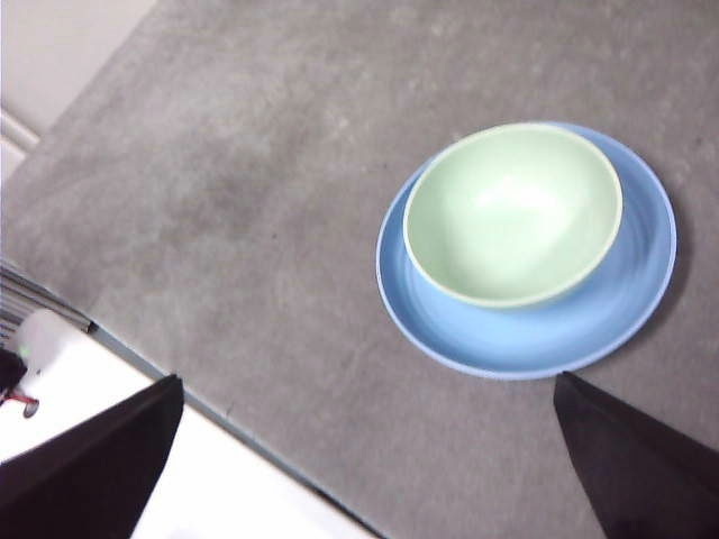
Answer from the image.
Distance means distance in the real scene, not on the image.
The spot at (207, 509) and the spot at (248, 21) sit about 58.6 cm from each other.
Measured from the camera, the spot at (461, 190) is 40.5 cm away.
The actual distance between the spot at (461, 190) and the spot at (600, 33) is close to 19.3 cm.
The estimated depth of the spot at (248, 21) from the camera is 67.3 cm.
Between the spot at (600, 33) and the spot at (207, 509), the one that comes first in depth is the spot at (207, 509).
